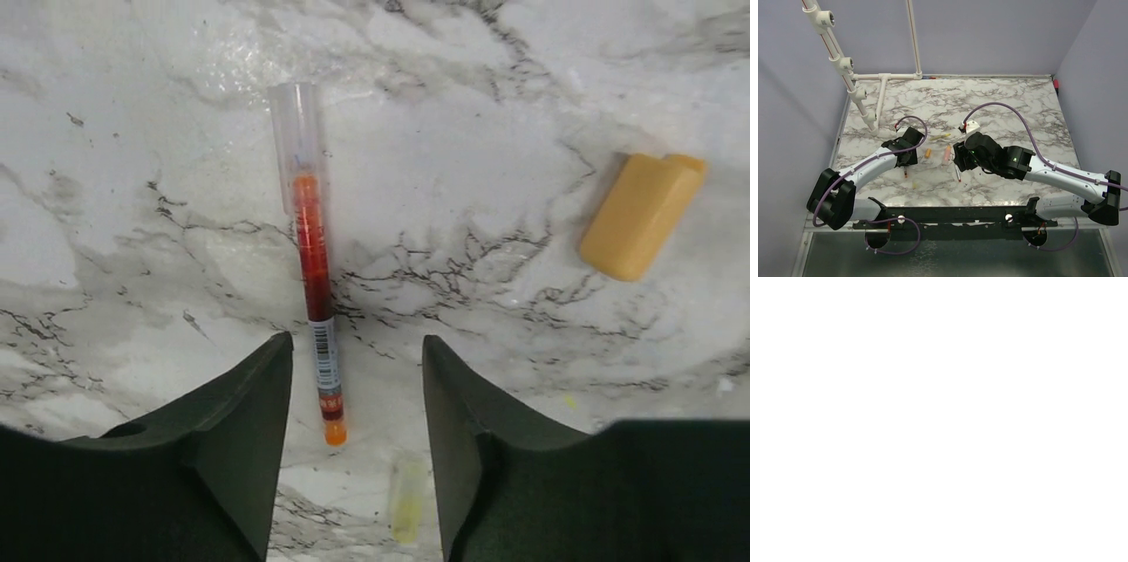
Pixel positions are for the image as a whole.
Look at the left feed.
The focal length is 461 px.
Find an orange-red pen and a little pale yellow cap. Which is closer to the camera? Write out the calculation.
Orange-red pen: at (314, 283), depth ≈ 17.0 cm
Little pale yellow cap: at (407, 498), depth ≈ 21.2 cm
Comparison: 17.0 < 21.2
Answer: orange-red pen
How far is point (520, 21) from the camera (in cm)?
14.6
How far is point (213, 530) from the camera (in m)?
0.08
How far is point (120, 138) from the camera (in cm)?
16.3
